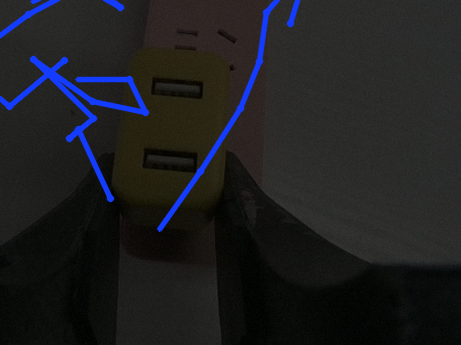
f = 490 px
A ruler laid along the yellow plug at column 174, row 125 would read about 4.3 cm.
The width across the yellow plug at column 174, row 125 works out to 2.5 cm.
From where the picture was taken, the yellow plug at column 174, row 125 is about 11.4 cm away.
